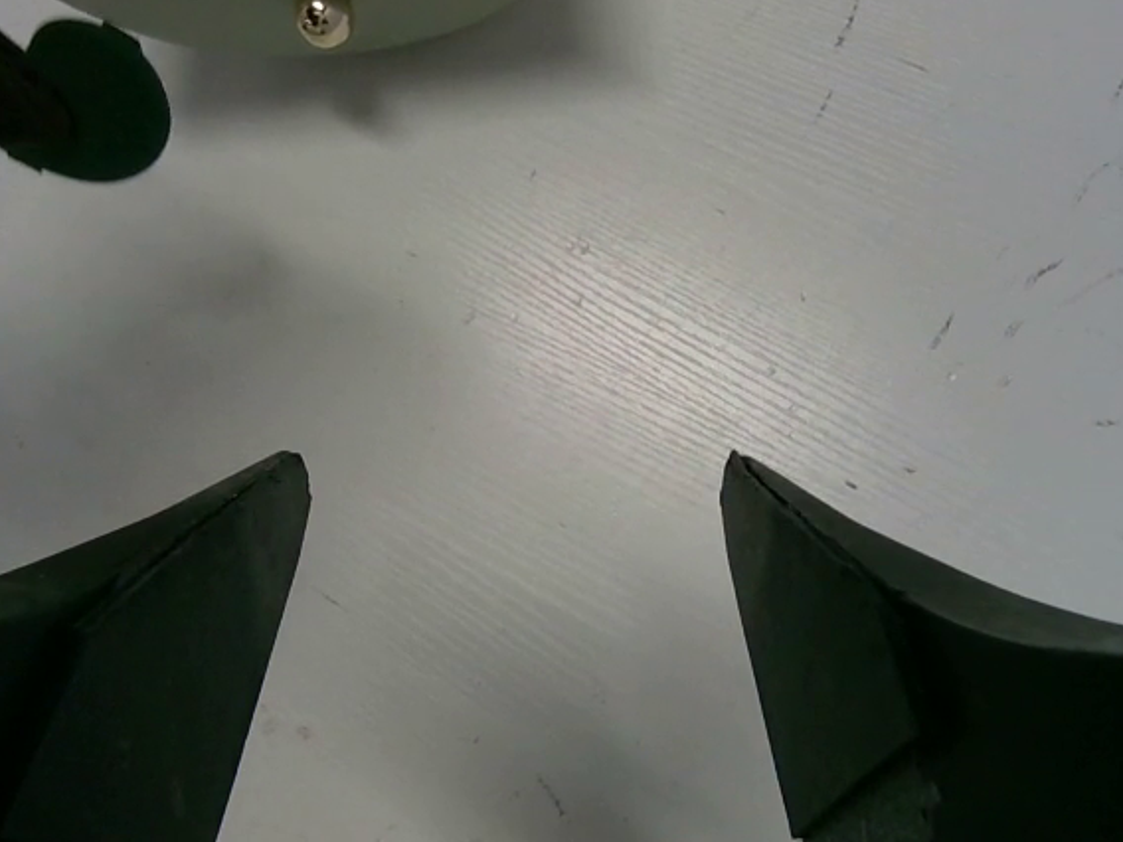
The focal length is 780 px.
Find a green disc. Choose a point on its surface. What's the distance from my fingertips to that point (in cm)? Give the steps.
Where the fingertips would meet: at (513, 473), depth: about 14.9 cm
Green disc: at (101, 99), depth: about 22.5 cm
Forward = object depth - fingertip depth = 22.5 - 14.9 = 7.6 cm
Right of the fingertips: about -12.4 cm
Down from the fingertips: about -10.1 cm
Distance = sqrt(forward^2 + right^2 + down^2) = sqrt(7.6^2 + (-12.4)^2 + (-10.1)^2) = 17.7 cm
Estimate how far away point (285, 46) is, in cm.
32.7
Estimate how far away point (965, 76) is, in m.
0.308
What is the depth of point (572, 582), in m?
0.301
